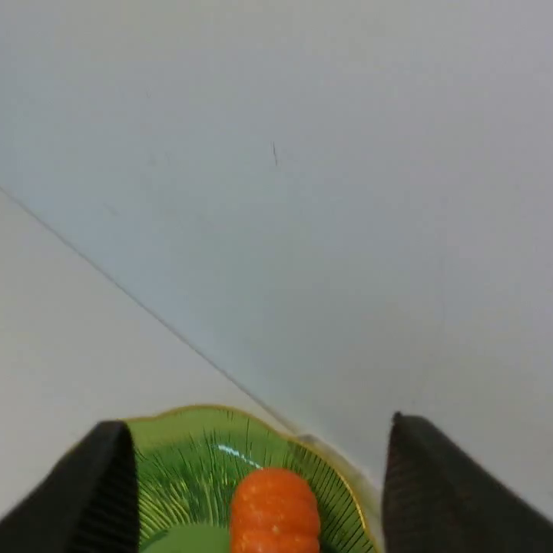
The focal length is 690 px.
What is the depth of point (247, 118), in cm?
34.2
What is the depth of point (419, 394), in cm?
38.7
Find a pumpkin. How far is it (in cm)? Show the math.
Location: (274, 510)
Edges: (231, 509), (317, 509)
Size in pixels = 317 - 231 = 86 px
Real size ≈ 5.3 cm
Depth = focal length · real size / size in pixels = 690 · 5.3 / 86 = 42.5 cm
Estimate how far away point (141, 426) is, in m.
0.477
